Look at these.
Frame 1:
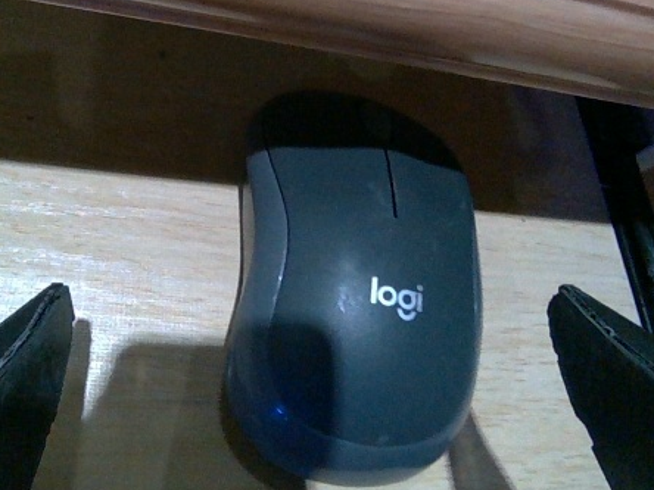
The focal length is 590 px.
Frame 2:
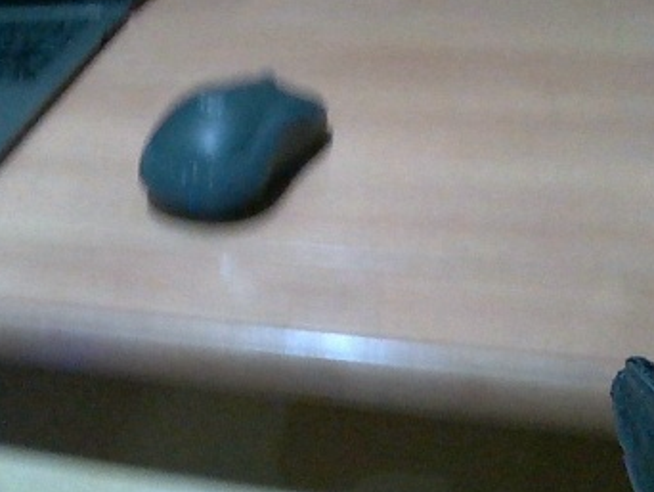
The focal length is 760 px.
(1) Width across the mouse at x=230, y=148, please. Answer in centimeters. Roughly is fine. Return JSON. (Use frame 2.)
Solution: {"value_cm": 8}
